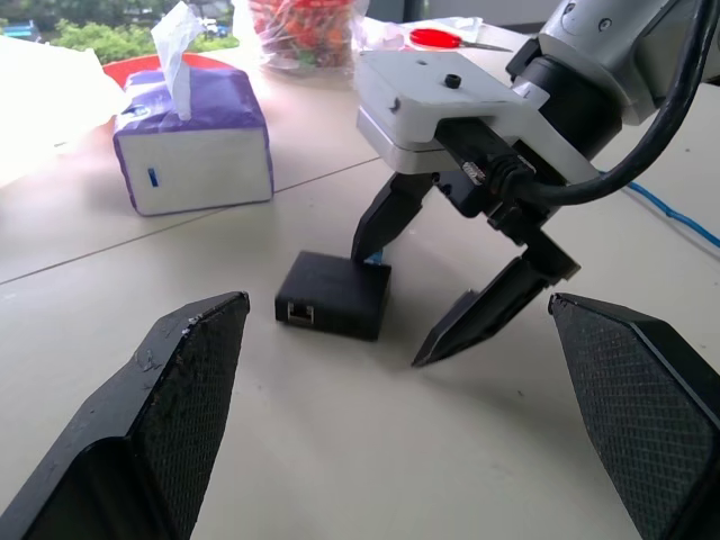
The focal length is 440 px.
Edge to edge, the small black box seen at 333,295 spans 5.4cm.
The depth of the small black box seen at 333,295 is 22.6cm.
